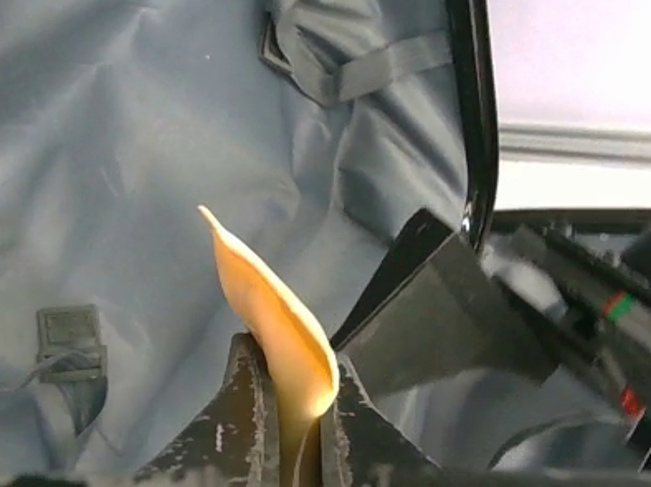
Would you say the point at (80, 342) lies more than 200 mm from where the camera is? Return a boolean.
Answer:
True
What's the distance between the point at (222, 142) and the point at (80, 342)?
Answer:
Approximately 132 mm.
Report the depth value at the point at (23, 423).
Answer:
260 mm from the camera.
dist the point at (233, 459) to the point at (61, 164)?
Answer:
Around 215 mm.
